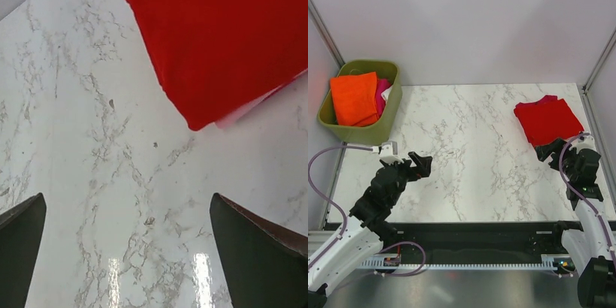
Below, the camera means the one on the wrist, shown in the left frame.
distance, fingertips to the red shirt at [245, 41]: 0.156m
